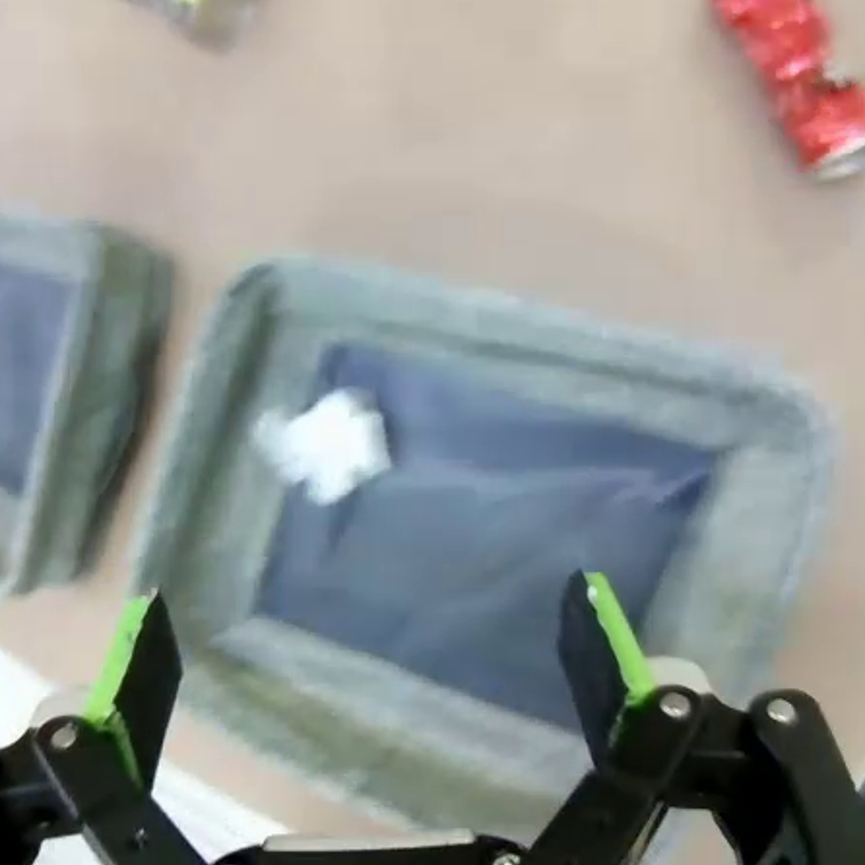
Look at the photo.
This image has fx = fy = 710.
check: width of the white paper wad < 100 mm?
Yes.
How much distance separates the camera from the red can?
253 mm.
